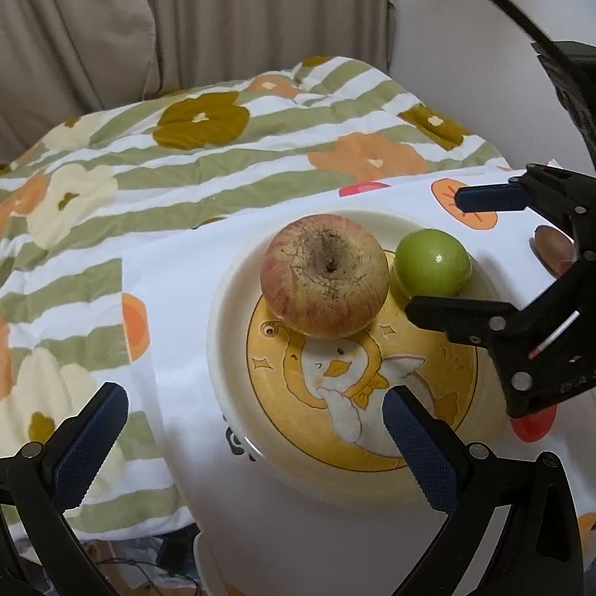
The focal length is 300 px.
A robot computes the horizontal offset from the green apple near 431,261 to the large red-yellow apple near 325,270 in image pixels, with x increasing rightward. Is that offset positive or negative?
negative
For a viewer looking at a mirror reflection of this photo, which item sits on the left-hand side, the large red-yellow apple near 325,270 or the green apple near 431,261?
the green apple
